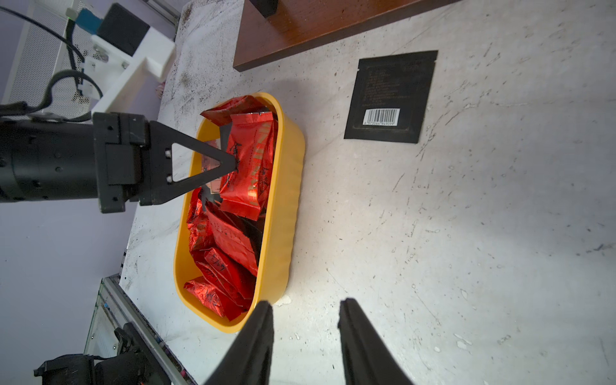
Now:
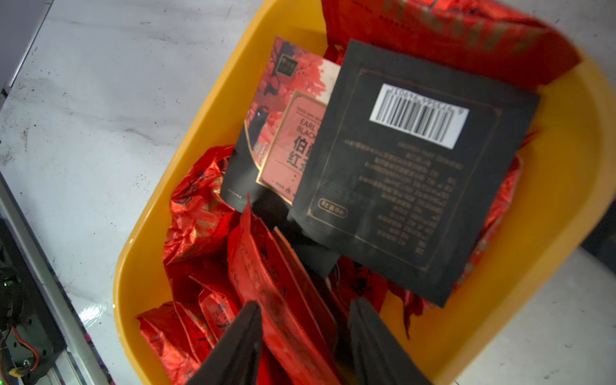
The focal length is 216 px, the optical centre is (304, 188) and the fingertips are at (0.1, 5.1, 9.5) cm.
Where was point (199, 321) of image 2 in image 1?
[206, 264]
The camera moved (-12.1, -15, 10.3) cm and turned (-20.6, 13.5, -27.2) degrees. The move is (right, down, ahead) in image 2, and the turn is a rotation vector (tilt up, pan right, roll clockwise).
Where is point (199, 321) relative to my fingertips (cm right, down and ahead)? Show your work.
Match in image 1: (206, 264)
Lens distortion: small
With the camera's turn undone = (206, 264) rotated by (20.6, -13.5, 27.2) degrees = (131, 119)
Disparity in y = 119 − 321 = -202 px
Pixels from centre = 119 − 188 = -69 px
Depth = (focal length × move down − pixels from centre × move ahead) ÷ disparity = (216 × (-15) − (-69) × 10.3) ÷ (-202) = (-3240 − (-710.7)) ÷ (-202) = -2529.3 ÷ (-202) = 12.5 cm
Right of the camera ≈ -6.1 cm
Down from the camera ≈ 7.2 cm
Offset = (right, down, depth) − fingertips = (-6.1, 7.2, 12.5) − (0.1, 5.1, 9.5) = (-6.2, 2.1, 3.0) cm
Between the fingers? no
